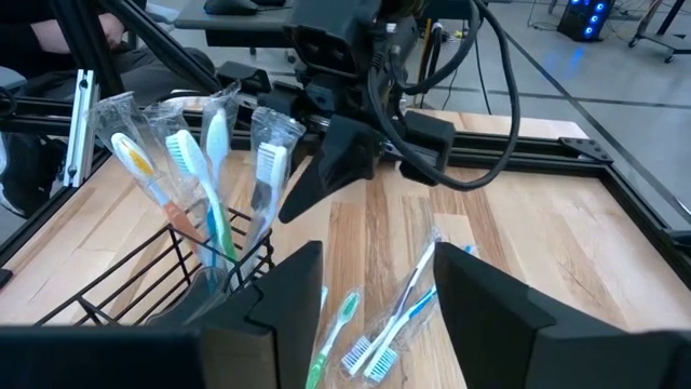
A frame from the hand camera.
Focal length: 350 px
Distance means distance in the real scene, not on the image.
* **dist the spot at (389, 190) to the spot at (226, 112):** 28.8 cm
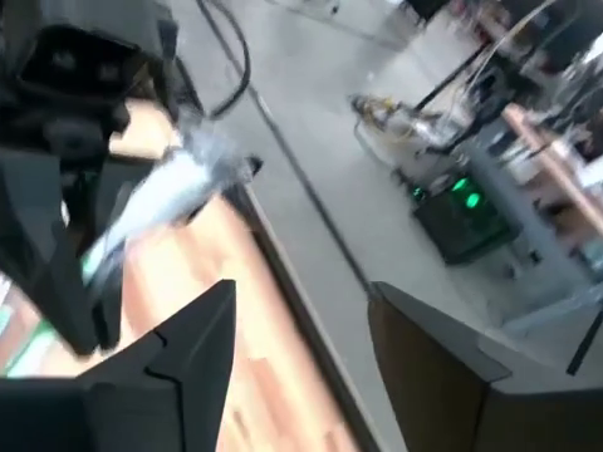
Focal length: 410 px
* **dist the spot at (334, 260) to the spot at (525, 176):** 169.1 cm
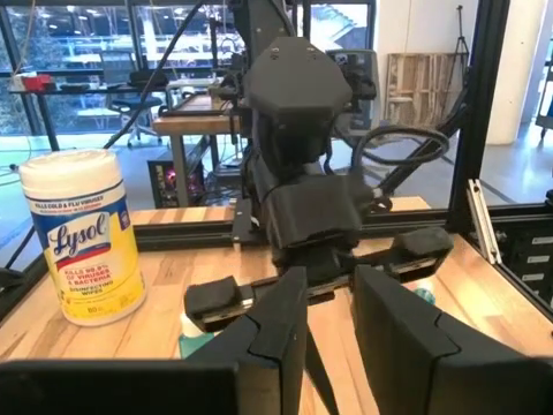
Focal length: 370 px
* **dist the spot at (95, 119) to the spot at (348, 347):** 432.6 cm
